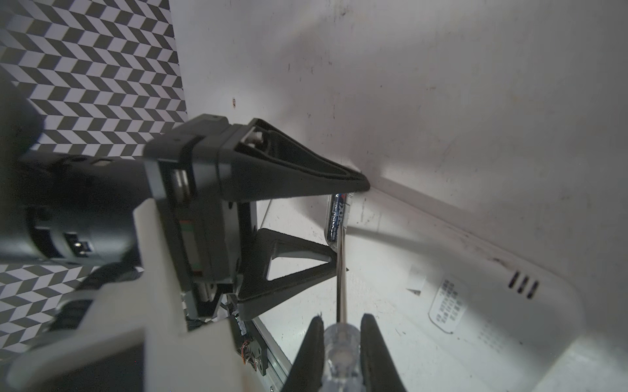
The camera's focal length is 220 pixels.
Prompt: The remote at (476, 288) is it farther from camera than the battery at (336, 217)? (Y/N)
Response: N

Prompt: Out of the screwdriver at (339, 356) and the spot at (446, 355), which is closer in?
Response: screwdriver at (339, 356)

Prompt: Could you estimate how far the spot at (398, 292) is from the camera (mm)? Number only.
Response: 137

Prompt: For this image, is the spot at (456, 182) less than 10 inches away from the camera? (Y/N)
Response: Y

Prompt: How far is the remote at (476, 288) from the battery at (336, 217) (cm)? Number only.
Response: 9.3

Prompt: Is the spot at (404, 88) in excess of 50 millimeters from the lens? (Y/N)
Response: Y

